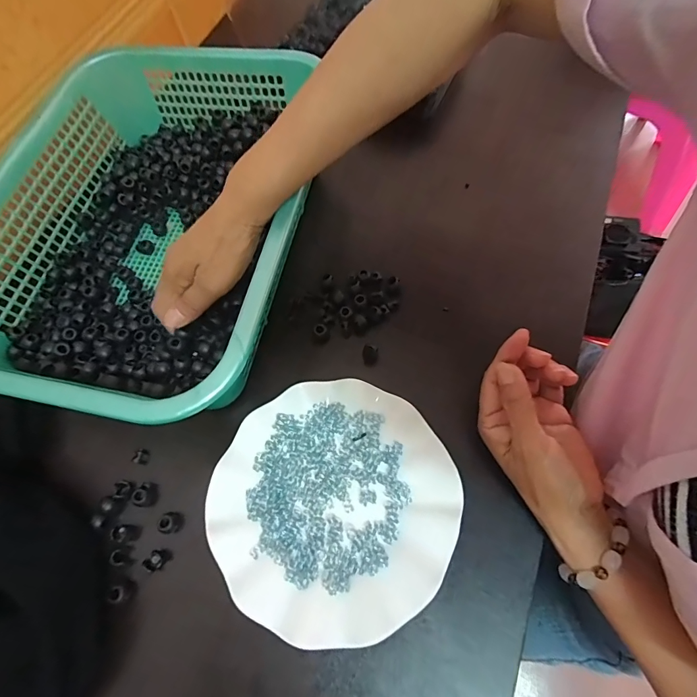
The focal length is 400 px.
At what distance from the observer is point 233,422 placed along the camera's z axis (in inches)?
14.52

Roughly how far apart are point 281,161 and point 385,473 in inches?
9.98

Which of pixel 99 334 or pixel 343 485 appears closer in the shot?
pixel 343 485

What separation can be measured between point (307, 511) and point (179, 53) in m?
0.48

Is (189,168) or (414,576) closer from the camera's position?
(414,576)

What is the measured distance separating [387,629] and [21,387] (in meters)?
0.30

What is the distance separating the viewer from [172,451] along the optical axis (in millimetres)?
359

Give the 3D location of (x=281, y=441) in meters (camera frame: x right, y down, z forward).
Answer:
(-0.056, 0.078, 0.332)

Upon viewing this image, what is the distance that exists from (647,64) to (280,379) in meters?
0.34

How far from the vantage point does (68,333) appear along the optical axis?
0.38 m

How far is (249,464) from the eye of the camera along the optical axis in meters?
0.33

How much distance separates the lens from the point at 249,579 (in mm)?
288

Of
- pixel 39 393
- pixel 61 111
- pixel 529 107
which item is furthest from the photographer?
pixel 529 107

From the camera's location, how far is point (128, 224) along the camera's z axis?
0.44m

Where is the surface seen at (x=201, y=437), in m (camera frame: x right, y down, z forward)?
(-0.135, 0.081, 0.364)

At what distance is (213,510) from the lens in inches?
12.01

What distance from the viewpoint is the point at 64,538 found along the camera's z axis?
30.7 centimetres

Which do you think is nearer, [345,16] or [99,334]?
[99,334]

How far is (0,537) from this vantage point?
0.29 m

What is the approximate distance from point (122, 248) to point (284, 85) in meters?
0.25

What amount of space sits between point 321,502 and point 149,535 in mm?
148

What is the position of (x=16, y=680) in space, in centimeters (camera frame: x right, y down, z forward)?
(-20.9, 20.9, 24.9)

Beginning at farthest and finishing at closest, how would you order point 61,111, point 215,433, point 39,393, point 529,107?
point 529,107
point 61,111
point 215,433
point 39,393
